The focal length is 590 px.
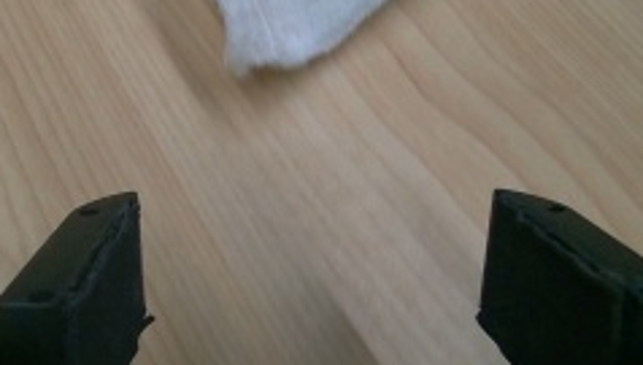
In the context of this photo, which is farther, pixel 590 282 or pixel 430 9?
pixel 430 9

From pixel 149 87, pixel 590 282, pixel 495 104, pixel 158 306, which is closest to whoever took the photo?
pixel 590 282

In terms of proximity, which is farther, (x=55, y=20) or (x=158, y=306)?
(x=55, y=20)

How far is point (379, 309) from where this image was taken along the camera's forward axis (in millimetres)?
133

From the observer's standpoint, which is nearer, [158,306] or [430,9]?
[158,306]

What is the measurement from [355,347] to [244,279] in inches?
1.10

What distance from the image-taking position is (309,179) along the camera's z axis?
0.465ft

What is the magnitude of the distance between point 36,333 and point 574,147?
0.483 feet

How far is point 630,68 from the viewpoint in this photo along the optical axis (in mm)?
185

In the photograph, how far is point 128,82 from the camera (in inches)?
5.50

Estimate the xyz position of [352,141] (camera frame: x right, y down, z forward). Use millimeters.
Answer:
(7, -10, 149)

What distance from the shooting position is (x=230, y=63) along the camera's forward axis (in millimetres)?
149

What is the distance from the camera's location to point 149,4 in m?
0.15

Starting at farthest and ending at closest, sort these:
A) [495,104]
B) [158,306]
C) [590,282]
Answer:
[495,104] > [158,306] > [590,282]

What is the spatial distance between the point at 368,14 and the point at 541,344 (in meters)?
0.11

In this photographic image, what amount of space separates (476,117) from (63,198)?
4.21 inches

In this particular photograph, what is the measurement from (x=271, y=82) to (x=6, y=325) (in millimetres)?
102

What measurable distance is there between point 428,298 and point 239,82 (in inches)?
2.74

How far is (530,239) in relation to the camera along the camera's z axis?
0.09m

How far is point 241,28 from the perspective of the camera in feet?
0.49

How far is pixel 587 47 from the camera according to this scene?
0.604 feet

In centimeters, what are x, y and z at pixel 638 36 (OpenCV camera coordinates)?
(9.7, -4.5, 19.2)

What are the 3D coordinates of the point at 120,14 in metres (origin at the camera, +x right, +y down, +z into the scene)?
(-0.052, -0.043, 0.147)
